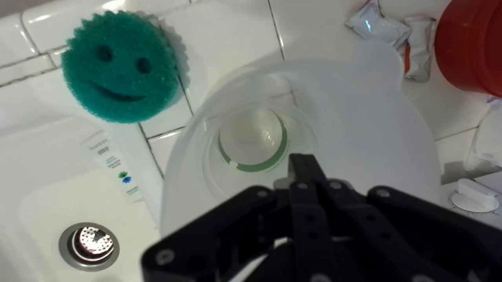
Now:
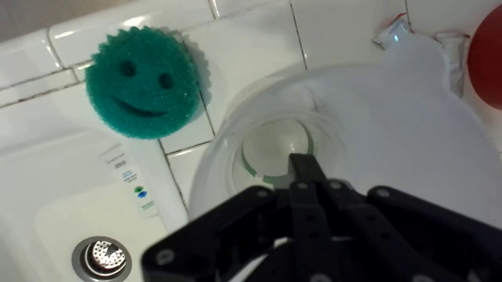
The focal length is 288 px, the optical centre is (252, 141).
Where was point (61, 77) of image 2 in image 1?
[37, 63]
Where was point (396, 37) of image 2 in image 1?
[367, 22]
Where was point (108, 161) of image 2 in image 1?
[91, 147]
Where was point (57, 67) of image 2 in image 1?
[33, 53]
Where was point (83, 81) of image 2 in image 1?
[60, 66]
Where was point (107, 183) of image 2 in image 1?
[91, 170]
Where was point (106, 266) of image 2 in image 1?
[93, 251]
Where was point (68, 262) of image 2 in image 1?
[55, 248]
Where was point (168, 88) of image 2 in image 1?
[146, 72]
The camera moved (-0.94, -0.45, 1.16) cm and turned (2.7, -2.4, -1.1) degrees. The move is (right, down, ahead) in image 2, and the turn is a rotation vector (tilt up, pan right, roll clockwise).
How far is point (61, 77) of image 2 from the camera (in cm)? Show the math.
Same point in image 1: (37, 63)
Lens distortion: small
With the camera's turn undone = (37, 63) rotated by (-2.7, 2.4, 1.1) degrees = (59, 76)
Shift in x = 59 - 61 = -2 px, too small to triangulate
Depth by eye ~ 28.2 cm
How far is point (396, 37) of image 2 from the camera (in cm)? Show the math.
Same point in image 1: (367, 22)
Lens distortion: small
With the camera's turn undone = (367, 22) rotated by (-2.7, 2.4, 1.1) degrees = (381, 38)
Shift in x = 381 - 396 = -15 px
Pixels from centre = 381 - 252 = 129 px
Depth = (focal length * move right - pixels from centre * move ahead) / shift = (288 * (-0.94) - 129 * 1.16) / (-15) = (-270.72 - 149.64) / (-15) = -420.36 / (-15) = 28.0 cm
